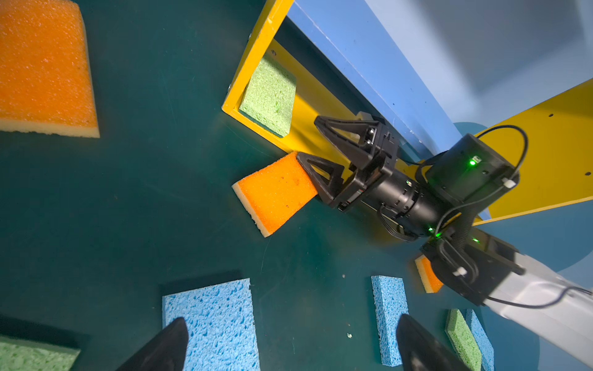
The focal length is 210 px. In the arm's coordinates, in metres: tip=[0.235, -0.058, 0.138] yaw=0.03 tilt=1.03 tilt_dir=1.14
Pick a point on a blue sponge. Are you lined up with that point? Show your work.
Blue sponge: pixel (215, 308)
Where the gripper would land if it went straight down: (210, 311)
Gap right in the picture ≈ 0.003 m
Gap up in the picture ≈ 0.003 m
Picture right, in the arm's axes = (cos(yaw), sin(yaw)) = (cos(0.03), sin(0.03)) = (1.000, 0.030)
Picture up, in the arm's axes = (-sin(yaw), cos(yaw)) = (-0.030, 1.000)
Move = gap right · picture right + gap up · picture up = 0.003 · (1.000, 0.030) + 0.003 · (-0.030, 1.000) = (0.003, 0.003) m
Goal = tip + move = (0.235, -0.058) + (0.003, 0.003) = (0.238, -0.055) m
Length of the move = √(0.003² + 0.003²) = 0.004 m
Lined up (within 0.02 m)? 0.004 < 0.02, so yes
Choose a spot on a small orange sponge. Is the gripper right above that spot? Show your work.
Small orange sponge: pixel (276, 189)
Where the gripper would land if it went straight down: (210, 311)
Gap right in the picture ≈ 0.058 m
Gap up in the picture ≈ 0.122 m
Picture right, in the arm's axes = (cos(yaw), sin(yaw)) = (cos(0.03), sin(0.03)) = (1.000, 0.030)
Picture up, in the arm's axes = (-sin(yaw), cos(yaw)) = (-0.030, 1.000)
Move = gap right · picture right + gap up · picture up = 0.058 · (1.000, 0.030) + 0.122 · (-0.030, 1.000) = (0.054, 0.124) m
Goal = tip + move = (0.235, -0.058) + (0.054, 0.124) = (0.289, 0.066) m
Length of the move = √(0.054² + 0.124²) = 0.135 m
Lined up (within 0.02 m)? 0.135 ≥ 0.02, so no
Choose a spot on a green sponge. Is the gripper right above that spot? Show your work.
Green sponge: pixel (268, 99)
Where the gripper would land if it went straight down: (210, 311)
Gap right in the picture ≈ 0.033 m
Gap up in the picture ≈ 0.231 m
Picture right, in the arm's axes = (cos(yaw), sin(yaw)) = (cos(0.03), sin(0.03)) = (1.000, 0.030)
Picture up, in the arm's axes = (-sin(yaw), cos(yaw)) = (-0.030, 1.000)
Move = gap right · picture right + gap up · picture up = 0.033 · (1.000, 0.030) + 0.231 · (-0.030, 1.000) = (0.026, 0.232) m
Goal = tip + move = (0.235, -0.058) + (0.026, 0.232) = (0.261, 0.174) m
Length of the move = √(0.026² + 0.232²) = 0.233 m
Lined up (within 0.02 m)? 0.233 ≥ 0.02, so no
